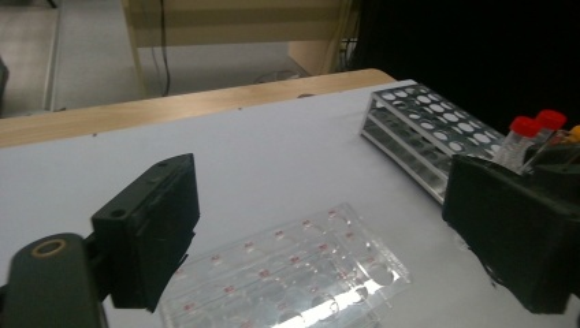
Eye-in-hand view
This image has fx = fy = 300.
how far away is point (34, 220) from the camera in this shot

276 mm

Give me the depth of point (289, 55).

2430 mm

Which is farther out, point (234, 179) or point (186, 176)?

point (234, 179)

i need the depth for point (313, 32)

1722 mm

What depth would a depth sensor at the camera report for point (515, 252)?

74 mm

